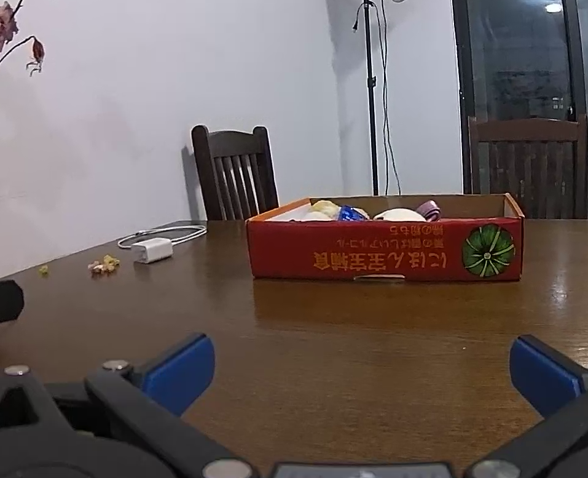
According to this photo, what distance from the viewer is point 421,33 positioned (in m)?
1.980

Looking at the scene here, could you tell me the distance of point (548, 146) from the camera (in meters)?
1.292

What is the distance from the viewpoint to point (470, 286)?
1.498 ft

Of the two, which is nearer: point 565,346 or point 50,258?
point 565,346

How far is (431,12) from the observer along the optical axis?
6.364ft

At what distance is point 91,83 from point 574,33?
2.061 m

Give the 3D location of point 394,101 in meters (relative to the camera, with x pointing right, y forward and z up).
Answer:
(0.475, 2.097, 0.666)

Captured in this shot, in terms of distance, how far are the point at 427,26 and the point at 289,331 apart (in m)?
2.013

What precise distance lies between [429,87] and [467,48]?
0.949 ft

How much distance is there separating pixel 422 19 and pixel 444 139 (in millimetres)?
609

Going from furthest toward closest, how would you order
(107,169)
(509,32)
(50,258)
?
(509,32) > (107,169) > (50,258)

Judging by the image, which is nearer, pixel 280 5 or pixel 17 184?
pixel 17 184

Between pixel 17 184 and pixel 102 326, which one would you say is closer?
pixel 102 326

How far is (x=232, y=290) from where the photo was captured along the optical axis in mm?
533

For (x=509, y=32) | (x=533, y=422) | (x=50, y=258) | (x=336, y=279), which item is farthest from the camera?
(x=509, y=32)

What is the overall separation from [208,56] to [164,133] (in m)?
0.305

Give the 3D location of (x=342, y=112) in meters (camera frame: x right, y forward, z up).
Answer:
(0.232, 2.208, 0.630)

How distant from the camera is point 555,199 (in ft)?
4.521

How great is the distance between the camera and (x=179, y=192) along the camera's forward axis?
3.803ft

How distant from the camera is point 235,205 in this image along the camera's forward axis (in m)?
1.303

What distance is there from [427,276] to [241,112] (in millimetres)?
1069

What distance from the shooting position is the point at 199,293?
1.749 ft

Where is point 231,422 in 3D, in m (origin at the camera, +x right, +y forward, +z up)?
(-0.041, 0.264, -0.112)
